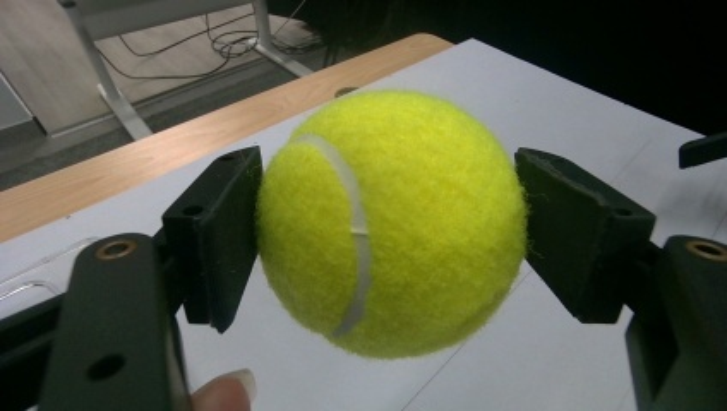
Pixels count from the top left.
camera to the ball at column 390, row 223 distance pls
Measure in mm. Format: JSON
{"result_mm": 79}

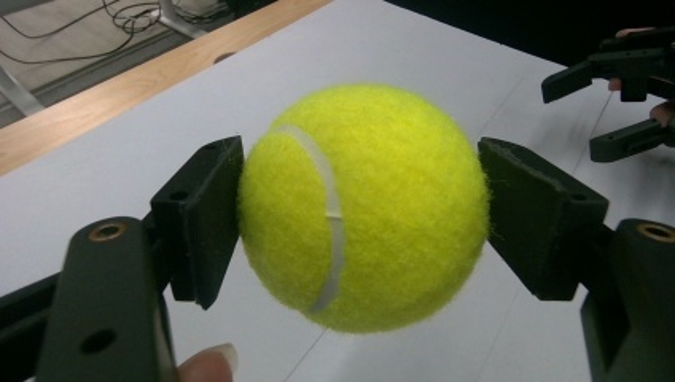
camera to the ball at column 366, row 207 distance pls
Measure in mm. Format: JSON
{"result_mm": 79}

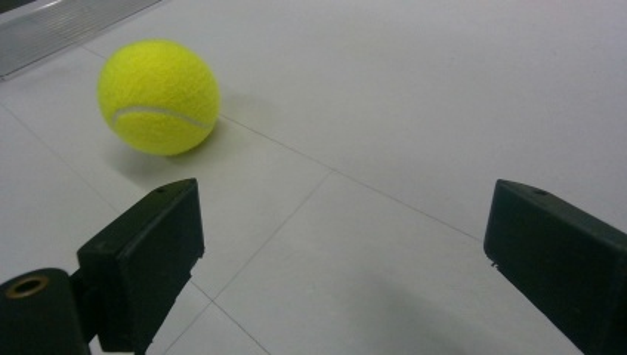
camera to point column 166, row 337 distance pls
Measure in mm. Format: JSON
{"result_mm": 135}

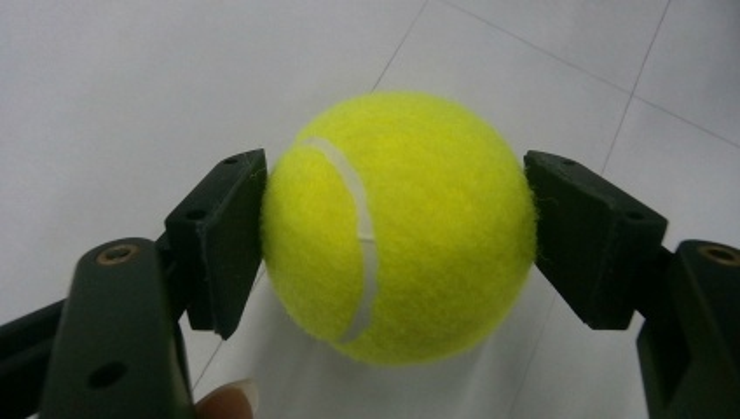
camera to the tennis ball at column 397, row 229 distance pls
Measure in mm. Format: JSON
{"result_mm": 76}

